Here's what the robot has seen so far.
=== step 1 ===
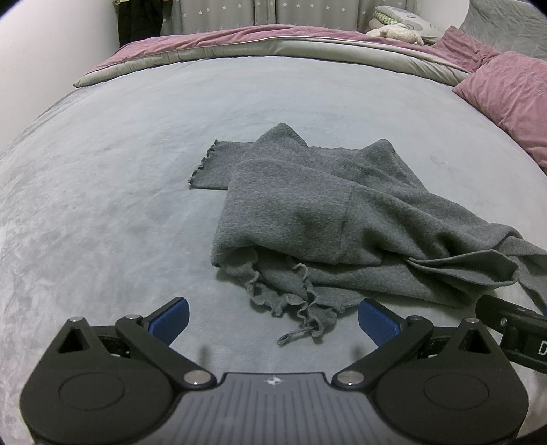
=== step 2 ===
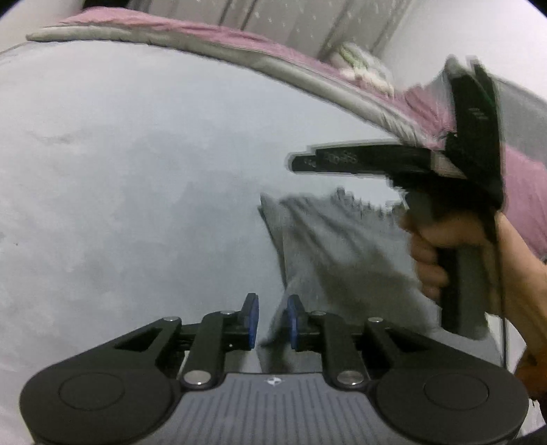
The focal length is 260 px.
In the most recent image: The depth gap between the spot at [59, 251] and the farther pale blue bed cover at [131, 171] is 8.8 cm.
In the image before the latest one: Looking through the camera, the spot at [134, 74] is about 85.2 cm away.
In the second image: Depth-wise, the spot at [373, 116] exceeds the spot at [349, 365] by 85.5 cm.
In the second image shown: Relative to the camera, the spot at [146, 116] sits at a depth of 31.9 cm.
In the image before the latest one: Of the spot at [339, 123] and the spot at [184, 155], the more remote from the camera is the spot at [339, 123].
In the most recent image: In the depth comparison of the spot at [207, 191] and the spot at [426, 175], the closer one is the spot at [426, 175].
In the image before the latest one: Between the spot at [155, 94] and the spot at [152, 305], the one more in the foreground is the spot at [152, 305].
